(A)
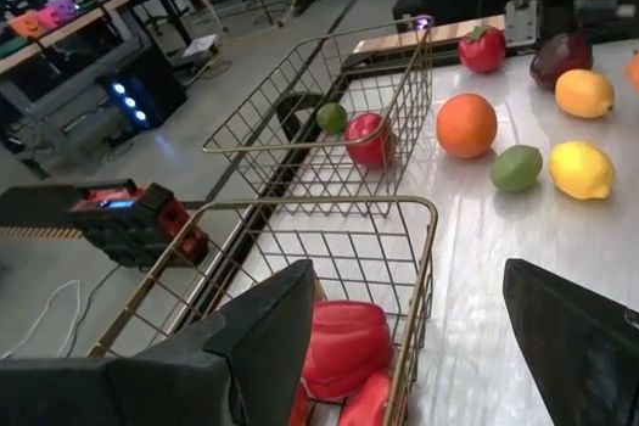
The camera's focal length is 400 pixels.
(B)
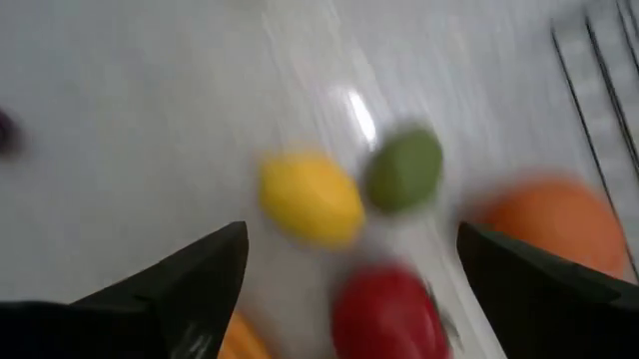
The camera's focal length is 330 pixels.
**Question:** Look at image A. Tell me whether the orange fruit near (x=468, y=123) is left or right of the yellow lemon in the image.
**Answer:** Left.

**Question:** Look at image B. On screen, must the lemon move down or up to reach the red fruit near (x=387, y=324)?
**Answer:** Down.

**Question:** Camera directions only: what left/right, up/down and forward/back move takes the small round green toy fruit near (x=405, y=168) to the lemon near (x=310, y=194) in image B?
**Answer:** Left by 0.055 m / down by 0.016 m / back by 0.005 m.

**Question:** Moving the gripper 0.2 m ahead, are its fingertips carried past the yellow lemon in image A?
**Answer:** No.

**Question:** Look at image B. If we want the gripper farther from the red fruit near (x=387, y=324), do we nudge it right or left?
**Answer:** Left.

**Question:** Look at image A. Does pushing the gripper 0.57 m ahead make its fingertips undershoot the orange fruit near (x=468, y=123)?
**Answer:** No.

